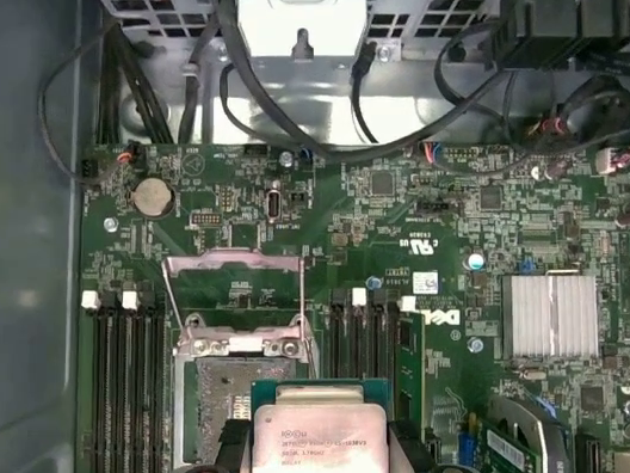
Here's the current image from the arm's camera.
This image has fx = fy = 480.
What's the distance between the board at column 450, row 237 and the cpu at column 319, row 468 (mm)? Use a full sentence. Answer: The board at column 450, row 237 and the cpu at column 319, row 468 sit about 149 mm from each other.
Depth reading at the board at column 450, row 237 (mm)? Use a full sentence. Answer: Measured from the camera, the board at column 450, row 237 is 257 mm away.
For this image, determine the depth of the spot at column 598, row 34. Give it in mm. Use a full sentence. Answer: Looking through the camera, the spot at column 598, row 34 is about 190 mm away.
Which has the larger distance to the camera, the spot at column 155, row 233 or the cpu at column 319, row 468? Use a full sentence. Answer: Measured from the camera, the farther of the spot at column 155, row 233 and the cpu at column 319, row 468 is the spot at column 155, row 233.
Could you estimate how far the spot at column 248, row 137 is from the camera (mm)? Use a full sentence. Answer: From the look of it, the spot at column 248, row 137 is 272 mm from the camera.
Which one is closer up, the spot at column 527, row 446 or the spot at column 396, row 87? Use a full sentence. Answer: Of the spot at column 527, row 446 and the spot at column 396, row 87, the camera is closer to the spot at column 527, row 446.
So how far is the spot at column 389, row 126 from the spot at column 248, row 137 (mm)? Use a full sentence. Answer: The vector from the spot at column 389, row 126 to the spot at column 248, row 137 has a length of 81 mm.
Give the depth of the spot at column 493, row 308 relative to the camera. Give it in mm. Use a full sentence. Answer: From the lens, the spot at column 493, row 308 is about 254 mm away.
